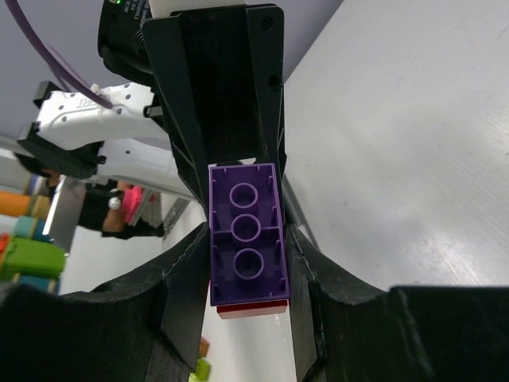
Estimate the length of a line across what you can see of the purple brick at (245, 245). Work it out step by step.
Real span ~ 6.5 cm
Edges: (237, 164), (251, 304)
Apparent span = sqrt((251 - 237)**2 + (304 - 164)**2) = 141 px
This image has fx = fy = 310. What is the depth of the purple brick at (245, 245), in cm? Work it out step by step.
Depth = focal length * real span / apparent span = 310 * 6.5 / 141 = 14.3 cm
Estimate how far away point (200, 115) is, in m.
0.207
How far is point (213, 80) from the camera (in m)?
0.197
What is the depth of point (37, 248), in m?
2.269
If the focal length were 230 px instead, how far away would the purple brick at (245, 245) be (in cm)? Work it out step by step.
Depth = focal length * real span / apparent span = 230 * 6.5 / 141 = 10.6 cm
